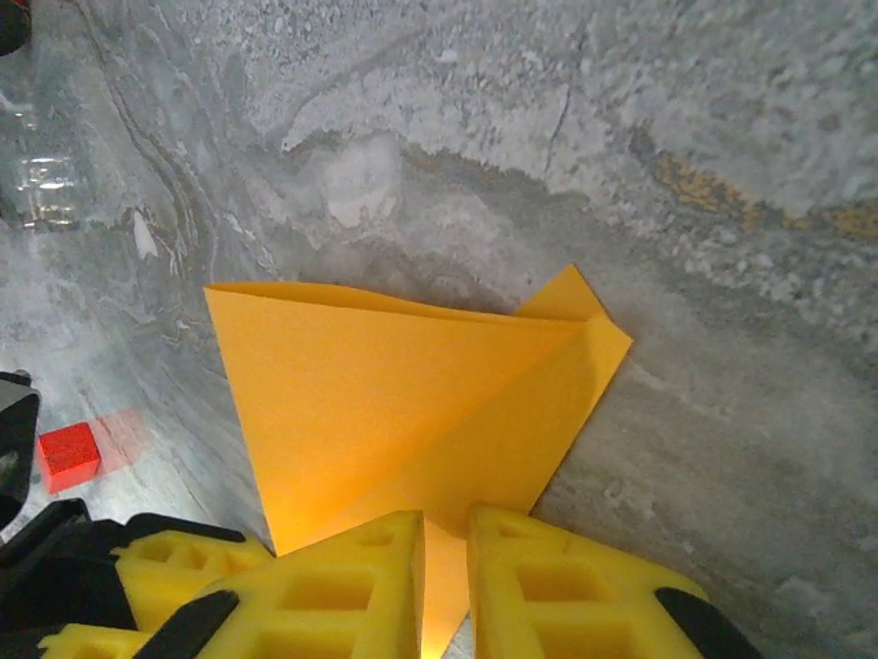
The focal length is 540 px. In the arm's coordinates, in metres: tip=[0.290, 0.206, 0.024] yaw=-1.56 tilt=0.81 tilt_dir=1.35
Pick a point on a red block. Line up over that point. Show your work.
Red block: pixel (69, 455)
Where the gripper would land: (457, 526)
Error right in the image ≈ -0.350 m
Error up in the image ≈ -0.113 m, after correcting for the viewing angle (in raw pixels, the point is above the landing spot)
Image right, in the arm's axes = (cos(yaw), sin(yaw)) = (cos(-1.56), sin(-1.56)) = (0.011, -1.000)
Image up, in the arm's axes = (-sin(yaw), cos(yaw)) = (1.000, 0.011)
Move = error right × image right + error up × image up = -0.350 × (0.011, -1.000) + (-0.113) × (1.000, 0.011) = (-0.117, 0.349) m
Target = tip + move = (0.290, 0.206) + (-0.117, 0.349) = (0.173, 0.555) m
Distance to move = √((-0.117)² + 0.349²) = 0.368 m
Lined up before moving (within 0.02 m)? 0.368 ≥ 0.02, so no
